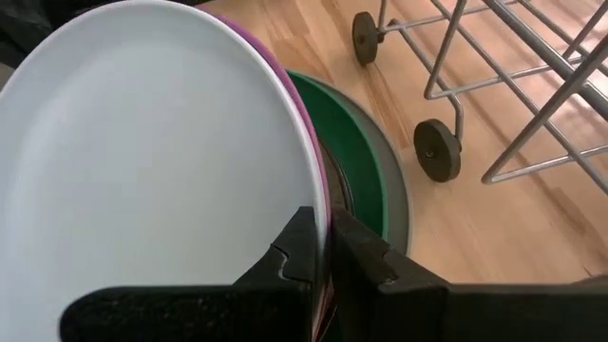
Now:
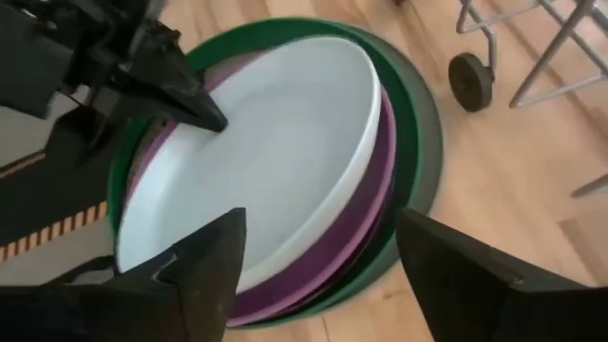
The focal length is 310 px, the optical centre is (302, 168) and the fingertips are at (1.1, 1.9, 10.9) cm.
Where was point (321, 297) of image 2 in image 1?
out of view
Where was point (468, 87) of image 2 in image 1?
[436, 156]
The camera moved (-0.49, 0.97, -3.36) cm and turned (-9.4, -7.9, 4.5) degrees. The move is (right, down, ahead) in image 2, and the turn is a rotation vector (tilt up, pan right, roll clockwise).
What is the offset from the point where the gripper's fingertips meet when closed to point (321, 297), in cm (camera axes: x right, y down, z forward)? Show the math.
In image 1: out of view, so can't triangulate
Depth by eye ≈ 18.1 cm
Right of the camera = (x − centre x) × depth ÷ focal length = (321 − 302) × 18.1 ÷ 310 = 1.1 cm
Down from the camera = (y − centre y) × depth ÷ focal length = (297 − 168) × 18.1 ÷ 310 = 7.5 cm
From the fingertips = (right, down, depth) − fingertips = (1.1, 7.5, 18.1) − (1.1, 1.9, 10.9) = (0.0, 5.6, 7.2) cm
Would closing now pinch that exact spot? no
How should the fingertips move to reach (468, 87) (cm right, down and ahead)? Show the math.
In image 1: (436, 156)
Lens distortion: small
Corrected for the turn = (436, 156) rotated by (9.4, 7.9, -4.5) degrees = (491, 88)
Disparity in x = 491 − 468 = 23 px
Pixels from centre = 491 − 302 = 189 px
Depth = (focal length × move right − pixels from centre × move ahead) ÷ disparity = (310 × (-0.49) − 189 × (-3.36)) ÷ 23 = (-151.9 − (-635.04)) ÷ 23 = 483.14 ÷ 23 = 21.0 cm
Right of the camera ≈ 11.4 cm
Down from the camera ≈ -5.5 cm
From the fingertips = (right, down, depth) − fingertips = (11.4, -5.5, 21.0) − (1.1, 1.9, 10.9) = (10.3, -7.4, 10.1) cm
Would closing now pinch that exact spot? no
